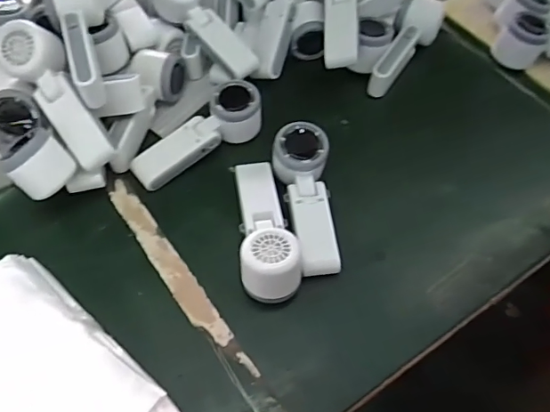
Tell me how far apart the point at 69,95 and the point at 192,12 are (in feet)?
0.69

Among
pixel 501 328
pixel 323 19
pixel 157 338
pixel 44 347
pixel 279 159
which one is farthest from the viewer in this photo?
pixel 501 328

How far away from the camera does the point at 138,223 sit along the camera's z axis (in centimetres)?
53.7

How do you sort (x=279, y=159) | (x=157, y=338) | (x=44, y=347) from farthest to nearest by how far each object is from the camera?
1. (x=279, y=159)
2. (x=157, y=338)
3. (x=44, y=347)

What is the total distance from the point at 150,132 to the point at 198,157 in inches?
3.14

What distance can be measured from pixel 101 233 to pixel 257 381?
0.765 feet

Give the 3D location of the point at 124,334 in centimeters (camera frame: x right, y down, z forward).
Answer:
(-14.7, 12.5, 47.7)

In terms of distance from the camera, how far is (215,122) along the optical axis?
0.58 meters

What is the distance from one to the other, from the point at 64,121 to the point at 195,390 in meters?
0.31

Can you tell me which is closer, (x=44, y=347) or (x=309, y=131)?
(x=44, y=347)

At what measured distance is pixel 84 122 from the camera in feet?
1.69

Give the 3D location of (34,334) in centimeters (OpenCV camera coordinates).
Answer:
(-21.3, 11.3, 42.8)

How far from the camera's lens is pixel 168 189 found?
1.872ft

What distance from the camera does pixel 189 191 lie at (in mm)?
571

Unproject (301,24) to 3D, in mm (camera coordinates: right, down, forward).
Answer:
(33, -231, 642)

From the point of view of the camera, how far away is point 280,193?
21.23 inches

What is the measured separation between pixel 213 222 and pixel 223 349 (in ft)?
0.48

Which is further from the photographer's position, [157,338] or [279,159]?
[279,159]

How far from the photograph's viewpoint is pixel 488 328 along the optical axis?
135.6 cm

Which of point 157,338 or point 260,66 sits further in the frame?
point 260,66

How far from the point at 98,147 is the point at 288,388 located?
0.31m

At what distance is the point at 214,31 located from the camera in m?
0.63

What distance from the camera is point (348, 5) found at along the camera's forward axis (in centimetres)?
61.7
